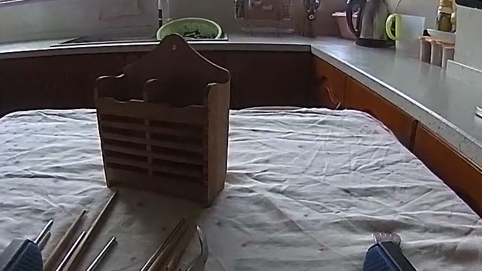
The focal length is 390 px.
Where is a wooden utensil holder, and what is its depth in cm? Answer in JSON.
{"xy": [163, 133], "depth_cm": 42.6}
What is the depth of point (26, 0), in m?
2.072
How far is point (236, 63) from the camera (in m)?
1.561
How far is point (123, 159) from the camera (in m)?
0.460
